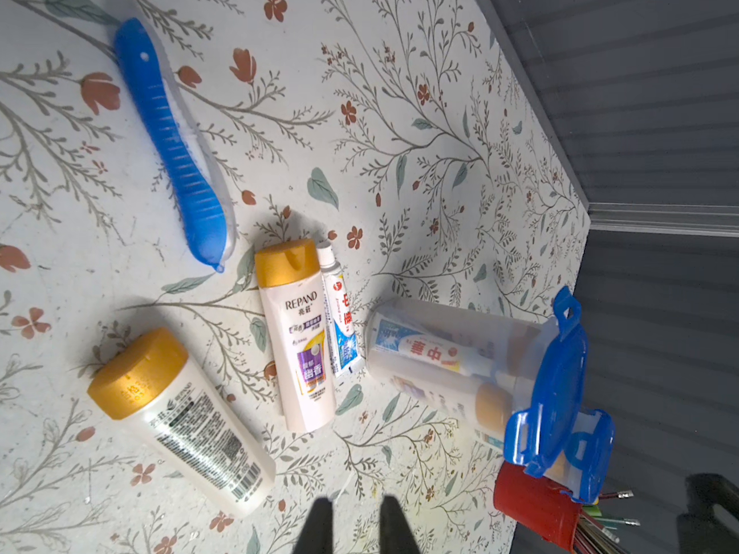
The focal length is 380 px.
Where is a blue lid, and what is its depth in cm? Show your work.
Pixel: (537, 430)
Opposite edges: (525, 465), (580, 319)
Apparent span = √((580 - 525)² + (465 - 319)²) = 156 px
Real span ≈ 8.3 cm
Depth = focal length · real span / apparent span = 380 · 8.3 / 156 = 20.2 cm
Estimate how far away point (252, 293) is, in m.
0.235
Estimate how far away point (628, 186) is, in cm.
66.9
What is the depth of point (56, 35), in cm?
15.2
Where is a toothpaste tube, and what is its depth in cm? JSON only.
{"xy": [347, 359], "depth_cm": 29.7}
